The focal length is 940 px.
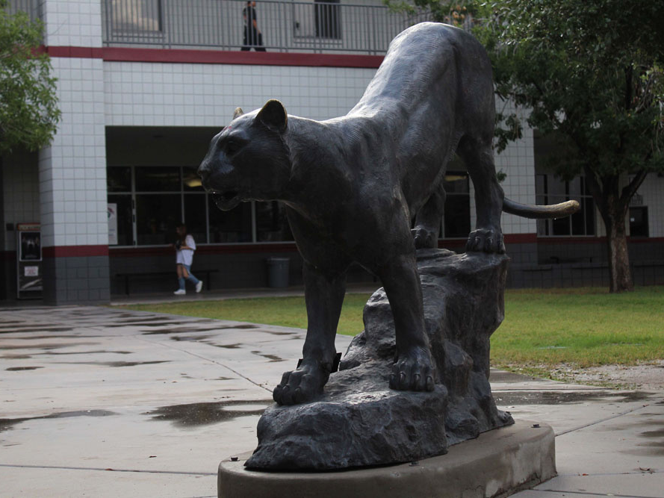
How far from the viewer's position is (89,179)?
69.5ft

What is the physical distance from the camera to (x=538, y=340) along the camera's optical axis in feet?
38.3

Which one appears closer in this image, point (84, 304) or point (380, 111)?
point (380, 111)

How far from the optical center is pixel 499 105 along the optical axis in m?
24.4

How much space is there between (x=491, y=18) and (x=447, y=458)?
11413 mm

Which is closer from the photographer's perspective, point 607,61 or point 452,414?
point 452,414

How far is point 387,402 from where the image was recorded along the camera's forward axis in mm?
3899

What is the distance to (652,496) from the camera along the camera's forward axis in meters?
4.20

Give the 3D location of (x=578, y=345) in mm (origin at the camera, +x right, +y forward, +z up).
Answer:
(2892, 11097, -1131)

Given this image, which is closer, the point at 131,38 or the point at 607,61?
the point at 607,61

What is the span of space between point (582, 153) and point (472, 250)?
1576cm

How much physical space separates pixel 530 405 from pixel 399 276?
3.27 m

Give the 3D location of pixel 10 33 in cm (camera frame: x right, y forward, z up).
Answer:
(-522, 1525, 351)

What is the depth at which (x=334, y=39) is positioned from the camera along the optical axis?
25.2 metres

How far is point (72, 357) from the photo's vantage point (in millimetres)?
10997

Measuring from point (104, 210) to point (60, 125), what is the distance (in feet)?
7.03

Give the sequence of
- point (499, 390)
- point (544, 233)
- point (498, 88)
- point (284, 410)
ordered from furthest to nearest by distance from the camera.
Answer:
point (544, 233) > point (498, 88) > point (499, 390) > point (284, 410)

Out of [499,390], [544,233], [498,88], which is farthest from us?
[544,233]

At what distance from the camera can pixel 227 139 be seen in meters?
3.65

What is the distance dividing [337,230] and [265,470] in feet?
3.40

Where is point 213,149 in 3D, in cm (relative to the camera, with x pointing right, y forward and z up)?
(-46, 366, 39)

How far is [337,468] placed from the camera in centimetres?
372

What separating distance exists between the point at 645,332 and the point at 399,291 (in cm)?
897
